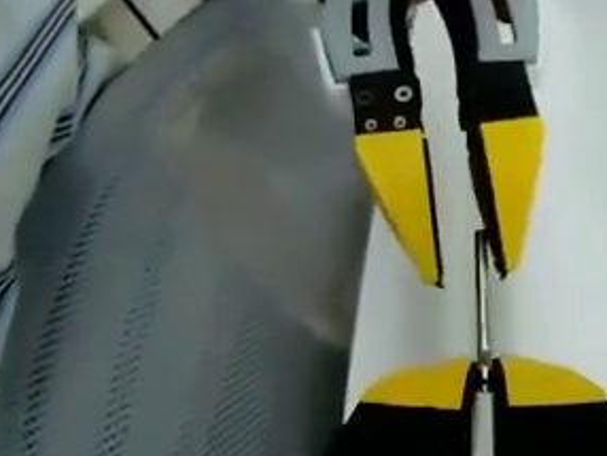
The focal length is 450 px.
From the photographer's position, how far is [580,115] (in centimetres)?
27.7

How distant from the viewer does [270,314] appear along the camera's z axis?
10.52 inches

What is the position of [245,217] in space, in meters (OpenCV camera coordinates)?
(-0.037, -0.006, 0.285)

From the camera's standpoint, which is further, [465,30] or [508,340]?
[508,340]

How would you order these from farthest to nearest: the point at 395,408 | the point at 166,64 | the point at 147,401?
the point at 166,64, the point at 147,401, the point at 395,408

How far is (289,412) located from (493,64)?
0.207 meters

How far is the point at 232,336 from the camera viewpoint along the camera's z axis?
0.252m

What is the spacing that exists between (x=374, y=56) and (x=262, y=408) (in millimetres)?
193

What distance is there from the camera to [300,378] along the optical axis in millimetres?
255

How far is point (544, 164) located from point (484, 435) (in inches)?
7.17

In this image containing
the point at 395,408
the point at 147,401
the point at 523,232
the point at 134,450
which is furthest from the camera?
the point at 147,401

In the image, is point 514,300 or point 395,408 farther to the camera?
point 514,300

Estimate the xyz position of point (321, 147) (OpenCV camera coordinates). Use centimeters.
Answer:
(1.2, -5.8, 32.5)

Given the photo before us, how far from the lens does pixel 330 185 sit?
0.318m

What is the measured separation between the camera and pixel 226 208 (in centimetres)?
28.0

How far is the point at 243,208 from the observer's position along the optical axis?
0.286 m

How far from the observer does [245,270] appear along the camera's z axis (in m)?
0.272

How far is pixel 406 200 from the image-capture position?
0.126 metres

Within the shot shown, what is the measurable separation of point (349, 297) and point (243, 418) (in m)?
0.104

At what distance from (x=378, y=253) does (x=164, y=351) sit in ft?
0.470

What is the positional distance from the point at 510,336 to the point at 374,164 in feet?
0.453

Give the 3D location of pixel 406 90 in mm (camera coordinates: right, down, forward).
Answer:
(31, -42, 131)

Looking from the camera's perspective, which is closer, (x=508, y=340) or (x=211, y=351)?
(x=508, y=340)
